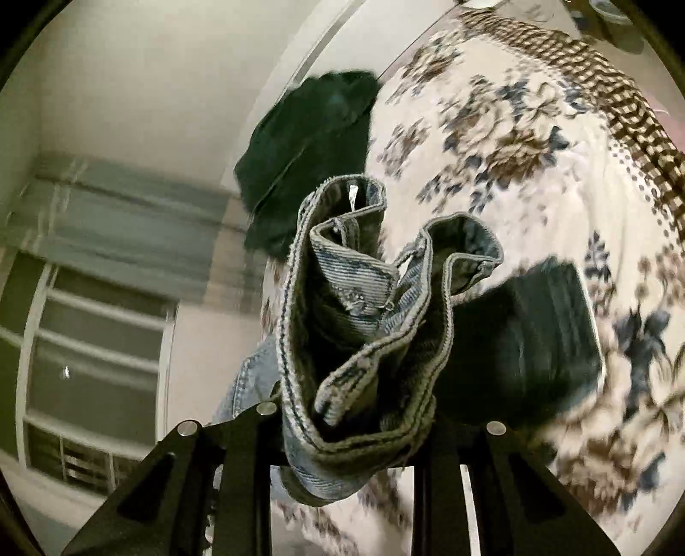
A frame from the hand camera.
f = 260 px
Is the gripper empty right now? No, it's holding a piece of denim.
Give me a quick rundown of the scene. A gripper is holding up a piece of bunched blue denim over a floral-patterned cloth with a checkered border. Two dark green fabric items lie on the cloth. The view is tilted, with a pale wall, a window and a curtain off to the left.
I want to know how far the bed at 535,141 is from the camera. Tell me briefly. Maybe 36.1 cm.
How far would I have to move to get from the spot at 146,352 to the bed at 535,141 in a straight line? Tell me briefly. About 206.0 cm apart.
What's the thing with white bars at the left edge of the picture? a window
